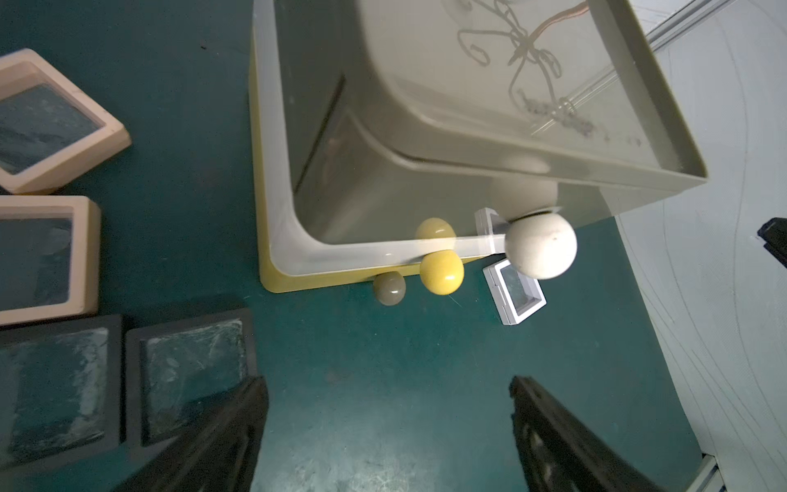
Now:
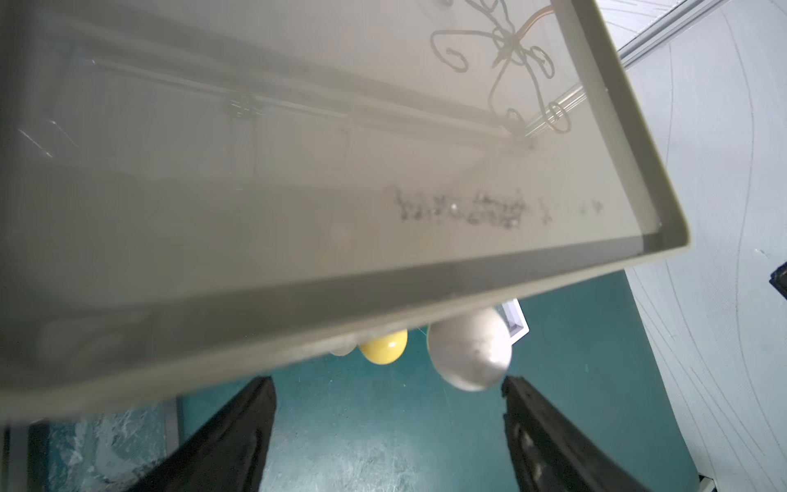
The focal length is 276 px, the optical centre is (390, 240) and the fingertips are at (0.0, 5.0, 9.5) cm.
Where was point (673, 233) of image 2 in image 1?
[691, 170]
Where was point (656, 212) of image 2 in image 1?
[677, 157]
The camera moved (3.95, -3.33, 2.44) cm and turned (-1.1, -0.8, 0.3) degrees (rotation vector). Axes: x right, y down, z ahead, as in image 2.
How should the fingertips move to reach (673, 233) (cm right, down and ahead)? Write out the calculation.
Match in image 1: (691, 170)
Lens distortion: small
With the camera's turn undone = (691, 170) rotated by (1.1, 0.8, -0.3) degrees = (701, 162)
Shift in y = 162 - 233 = -71 px
Pixels from centre = 162 - 240 = -78 px
Depth = (focal length · move down - pixels from centre · move ahead) / shift = (276 · (-3.33) - (-78) · 2.44) / (-71) = (-919.08 - (-190.32)) / (-71) = -728.76 / (-71) = 10.3 cm
Right of the camera = (x - centre x) · depth / focal length = (673 - 390) · 10.3 / 276 = 10.6 cm
Down from the camera = (y - centre y) · depth / focal length = (233 - 240) · 10.3 / 276 = -0.3 cm
Offset = (right, down, depth) - fingertips = (10.6, -0.3, 10.3) - (0.0, 5.0, 9.5) = (10.6, -5.3, 0.8) cm
Between the fingers? no
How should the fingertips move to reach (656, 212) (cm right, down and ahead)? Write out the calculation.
Match in image 1: (677, 157)
Lens distortion: small
With the camera's turn undone = (677, 157) rotated by (1.1, 0.8, -0.3) degrees = (686, 148)
Shift in y = 148 - 212 = -64 px
Pixels from centre = 148 - 240 = -92 px
Depth = (focal length · move down - pixels from centre · move ahead) / shift = (276 · (-3.33) - (-92) · 2.44) / (-64) = (-919.08 - (-224.48)) / (-64) = -694.6 / (-64) = 10.9 cm
Right of the camera = (x - centre x) · depth / focal length = (656 - 390) · 10.9 / 276 = 10.5 cm
Down from the camera = (y - centre y) · depth / focal length = (212 - 240) · 10.9 / 276 = -1.1 cm
Offset = (right, down, depth) - fingertips = (10.5, -1.1, 10.9) - (0.0, 5.0, 9.5) = (10.5, -6.1, 1.4) cm
Between the fingers? no
